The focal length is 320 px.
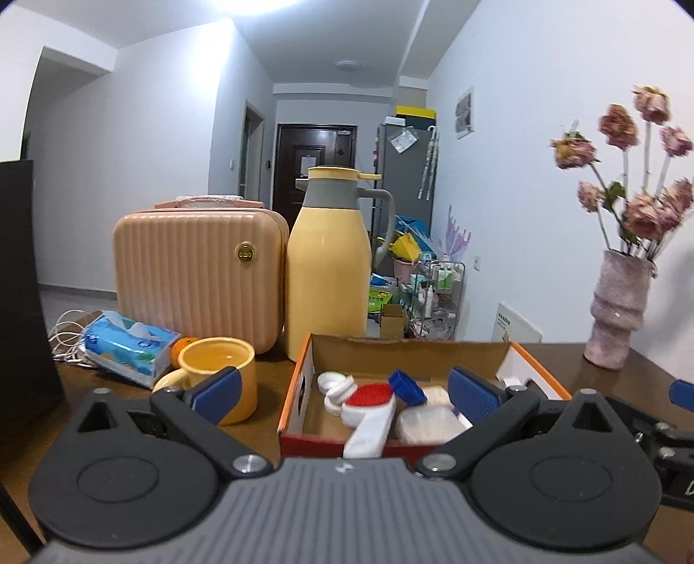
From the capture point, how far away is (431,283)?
208.7cm

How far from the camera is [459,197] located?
2218 millimetres

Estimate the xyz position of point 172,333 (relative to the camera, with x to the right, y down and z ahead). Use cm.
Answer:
(-27.1, 6.8, 45.3)

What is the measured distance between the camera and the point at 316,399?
0.425 meters

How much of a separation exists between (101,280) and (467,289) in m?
3.354

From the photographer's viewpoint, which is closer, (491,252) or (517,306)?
(517,306)

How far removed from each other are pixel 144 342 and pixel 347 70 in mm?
4197

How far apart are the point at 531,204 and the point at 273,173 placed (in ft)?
13.209

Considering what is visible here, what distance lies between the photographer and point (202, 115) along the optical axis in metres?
2.283

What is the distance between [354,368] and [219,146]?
108.33 inches

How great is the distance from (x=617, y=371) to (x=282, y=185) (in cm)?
467.7

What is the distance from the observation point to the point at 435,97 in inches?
109.98

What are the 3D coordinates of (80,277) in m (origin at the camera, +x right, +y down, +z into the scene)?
(-2.857, -0.139, 2.619)

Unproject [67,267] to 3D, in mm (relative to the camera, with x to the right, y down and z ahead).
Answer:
(-3065, -243, 2583)

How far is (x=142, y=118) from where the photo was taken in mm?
2246

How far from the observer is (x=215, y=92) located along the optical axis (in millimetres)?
2233

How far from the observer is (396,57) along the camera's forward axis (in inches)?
115.75

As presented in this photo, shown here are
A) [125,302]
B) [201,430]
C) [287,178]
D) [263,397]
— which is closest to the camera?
[201,430]

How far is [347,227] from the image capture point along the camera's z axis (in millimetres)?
480

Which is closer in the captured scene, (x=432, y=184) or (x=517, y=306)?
(x=517, y=306)

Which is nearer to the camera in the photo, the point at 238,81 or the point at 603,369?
the point at 603,369

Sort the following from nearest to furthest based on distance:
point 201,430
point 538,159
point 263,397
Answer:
1. point 201,430
2. point 263,397
3. point 538,159

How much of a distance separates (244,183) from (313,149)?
129.2 centimetres
